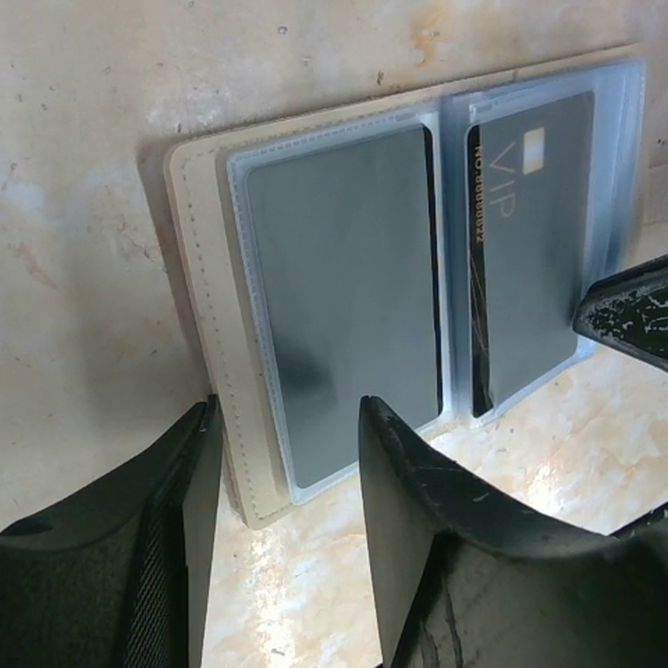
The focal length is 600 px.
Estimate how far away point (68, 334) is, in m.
0.131
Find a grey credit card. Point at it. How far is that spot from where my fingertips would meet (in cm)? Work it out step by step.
Where the fingertips would meet: pixel (288, 412), depth ≈ 14.9 cm
Grey credit card: pixel (526, 146), depth ≈ 16.5 cm
Forward = object depth − fingertip depth = 16.5 − 14.9 = 1.6 cm
Right of the fingertips ≈ 6.6 cm
Down from the fingertips ≈ -7.1 cm
Total distance = √(forward² + right² + down²) = √(1.6² + 6.6² + (-7.1)²) = 9.8 cm
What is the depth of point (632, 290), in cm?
17.5
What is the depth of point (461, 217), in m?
0.163
